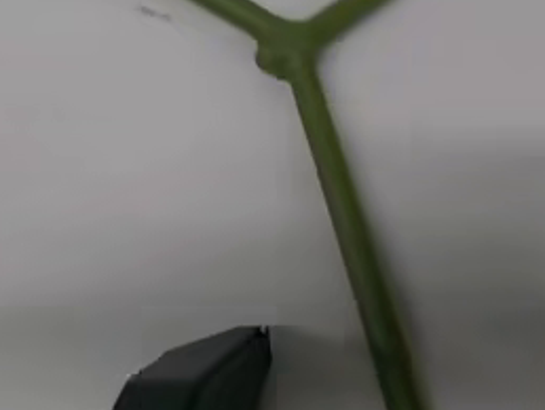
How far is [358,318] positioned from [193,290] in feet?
0.07

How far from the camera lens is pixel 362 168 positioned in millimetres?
106

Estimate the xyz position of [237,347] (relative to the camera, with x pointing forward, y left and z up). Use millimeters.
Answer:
(86, 3, -15)

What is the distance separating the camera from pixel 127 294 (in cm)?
10.5

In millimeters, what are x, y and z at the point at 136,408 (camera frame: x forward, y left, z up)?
(75, 12, -18)

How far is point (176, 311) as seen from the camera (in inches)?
4.10

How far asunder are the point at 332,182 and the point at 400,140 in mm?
11

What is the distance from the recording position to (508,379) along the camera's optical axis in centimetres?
10.1

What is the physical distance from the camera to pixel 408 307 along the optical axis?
103 millimetres

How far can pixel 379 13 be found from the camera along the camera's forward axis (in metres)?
0.11

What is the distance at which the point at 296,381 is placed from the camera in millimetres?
102

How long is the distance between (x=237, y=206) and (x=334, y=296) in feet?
0.06

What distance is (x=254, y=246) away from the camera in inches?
4.15

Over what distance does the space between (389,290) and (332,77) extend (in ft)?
0.09

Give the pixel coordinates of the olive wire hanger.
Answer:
[339, 201]
